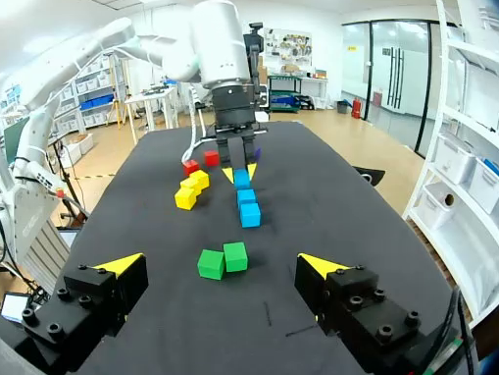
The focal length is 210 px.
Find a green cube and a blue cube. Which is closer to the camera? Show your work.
Green cube: at (236, 260), depth ≈ 26.6 cm
Blue cube: at (249, 211), depth ≈ 34.8 cm
Depths: 26.6 < 34.8
Closer: green cube
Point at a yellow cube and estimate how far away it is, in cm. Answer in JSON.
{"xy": [186, 195], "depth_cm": 39.3}
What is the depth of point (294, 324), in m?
0.203
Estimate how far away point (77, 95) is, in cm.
355.8
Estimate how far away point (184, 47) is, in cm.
35.7
